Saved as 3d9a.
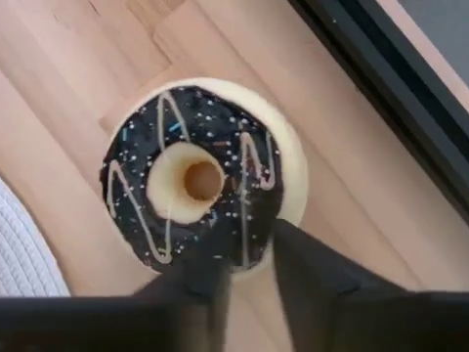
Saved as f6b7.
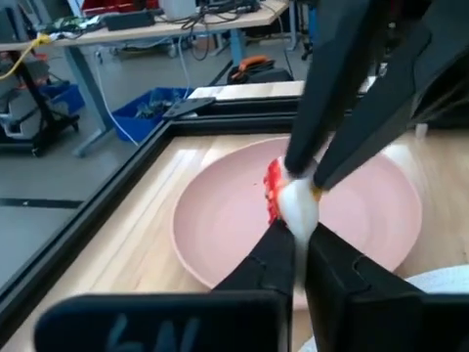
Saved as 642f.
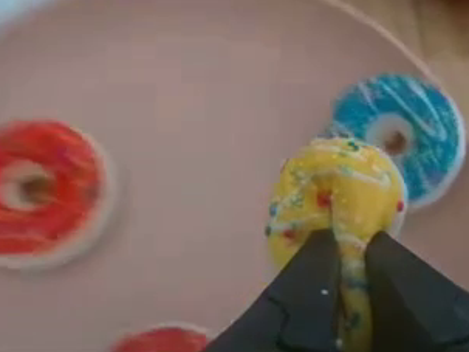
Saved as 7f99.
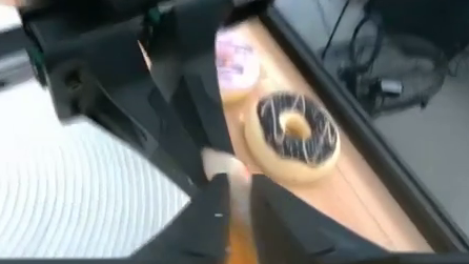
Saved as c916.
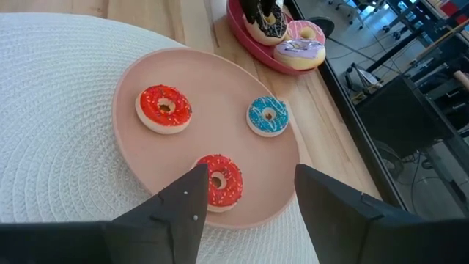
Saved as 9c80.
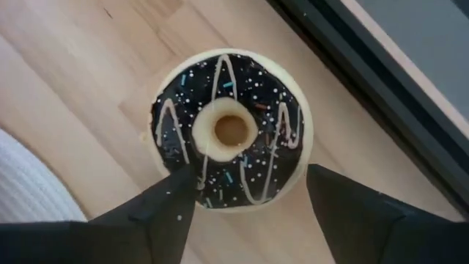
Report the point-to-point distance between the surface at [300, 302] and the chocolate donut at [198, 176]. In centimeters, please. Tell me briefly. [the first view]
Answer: roughly 6.0 centimetres
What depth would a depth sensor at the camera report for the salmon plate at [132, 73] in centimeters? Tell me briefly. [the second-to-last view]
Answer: 20.7 centimetres.
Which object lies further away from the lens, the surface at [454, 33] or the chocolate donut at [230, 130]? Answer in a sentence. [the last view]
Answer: That's the surface at [454, 33].
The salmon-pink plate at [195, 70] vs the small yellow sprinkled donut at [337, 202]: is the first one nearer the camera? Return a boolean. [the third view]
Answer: False
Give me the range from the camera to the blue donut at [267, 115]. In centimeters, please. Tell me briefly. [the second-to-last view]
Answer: Estimated at 27.1 centimetres.
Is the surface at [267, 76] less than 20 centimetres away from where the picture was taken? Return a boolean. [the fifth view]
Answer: False
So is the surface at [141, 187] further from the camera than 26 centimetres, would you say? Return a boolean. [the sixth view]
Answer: False
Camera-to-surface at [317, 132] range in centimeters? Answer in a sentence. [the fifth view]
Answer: It's roughly 36.2 centimetres from the lens.
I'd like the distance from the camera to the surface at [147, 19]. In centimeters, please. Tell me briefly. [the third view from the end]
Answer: Around 13.5 centimetres.
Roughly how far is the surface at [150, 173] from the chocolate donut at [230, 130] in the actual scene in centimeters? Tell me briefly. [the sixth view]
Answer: Roughly 5.7 centimetres in a straight line.
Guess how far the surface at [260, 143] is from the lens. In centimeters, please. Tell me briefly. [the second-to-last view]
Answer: Depth: 26.8 centimetres.
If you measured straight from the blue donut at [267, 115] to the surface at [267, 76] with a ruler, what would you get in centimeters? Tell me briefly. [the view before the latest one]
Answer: About 12.3 centimetres, straight-line.
